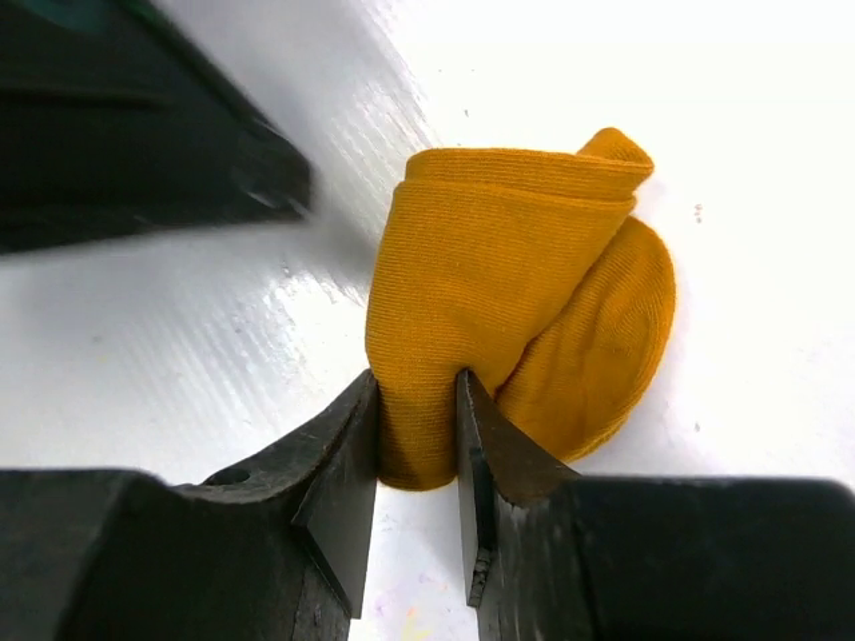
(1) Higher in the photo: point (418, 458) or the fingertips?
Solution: In the photo, the fingertips appear higher than point (418, 458).
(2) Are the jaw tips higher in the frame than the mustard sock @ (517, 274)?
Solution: No.
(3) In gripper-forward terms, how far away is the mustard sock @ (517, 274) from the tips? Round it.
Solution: About 1 cm along the axis.
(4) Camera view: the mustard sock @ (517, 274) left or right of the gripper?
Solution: Right.
